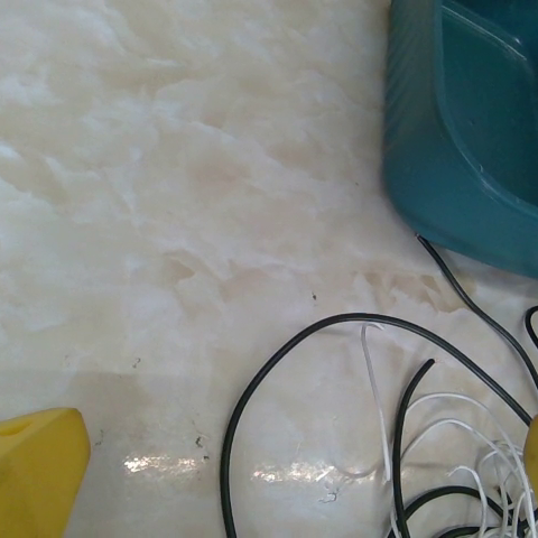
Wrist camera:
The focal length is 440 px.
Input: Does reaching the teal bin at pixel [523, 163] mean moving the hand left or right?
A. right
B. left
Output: A
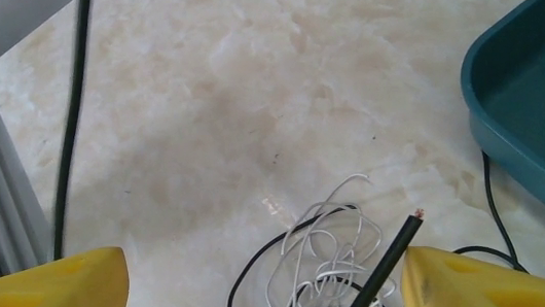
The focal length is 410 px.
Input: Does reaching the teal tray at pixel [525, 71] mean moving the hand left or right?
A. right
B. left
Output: A
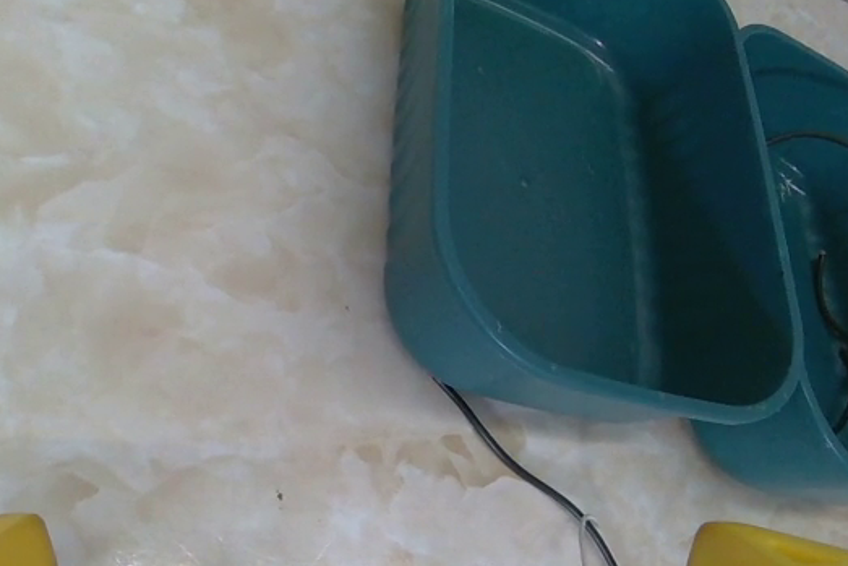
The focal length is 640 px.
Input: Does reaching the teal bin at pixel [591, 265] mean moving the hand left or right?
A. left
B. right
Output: B
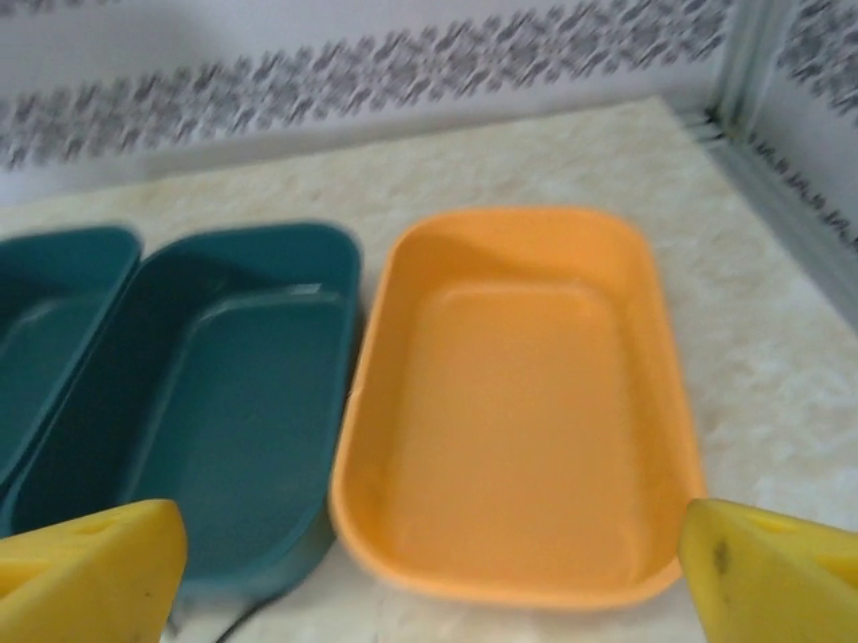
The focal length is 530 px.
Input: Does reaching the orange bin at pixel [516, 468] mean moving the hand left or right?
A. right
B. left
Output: A
